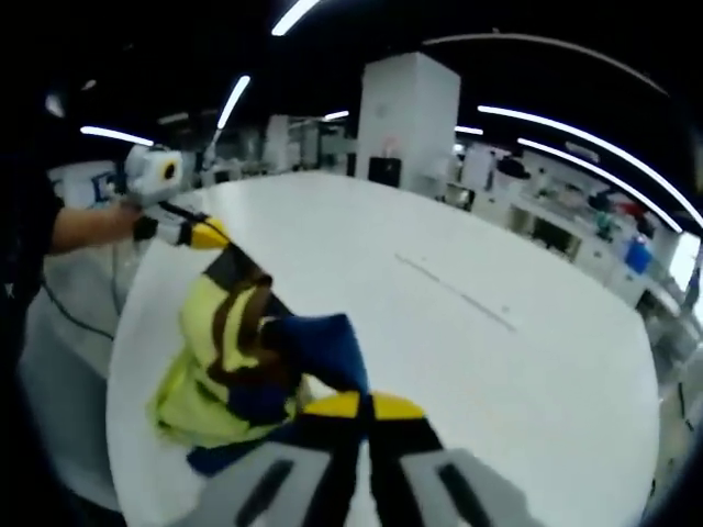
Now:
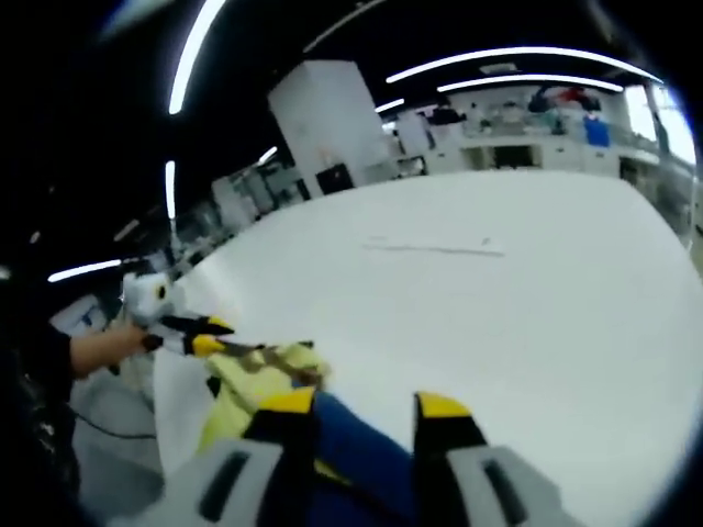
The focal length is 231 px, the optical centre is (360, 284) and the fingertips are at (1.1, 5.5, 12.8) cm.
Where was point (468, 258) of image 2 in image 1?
[482, 317]
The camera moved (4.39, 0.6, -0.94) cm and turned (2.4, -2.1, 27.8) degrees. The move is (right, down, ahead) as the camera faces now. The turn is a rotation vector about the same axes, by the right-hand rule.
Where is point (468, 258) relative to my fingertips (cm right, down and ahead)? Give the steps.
Same point in image 1: (482, 317)
Lens distortion: too large to triangulate
Depth by eye: about 32.2 cm
Right of the camera: about 16.4 cm
Down from the camera: about -4.0 cm
Offset = (right, down, depth) - fingertips = (16.4, -4.0, 32.2) - (1.1, 5.5, 12.8) = (15.3, -9.5, 19.4) cm
If I closed now, would that point be between the fingertips? no
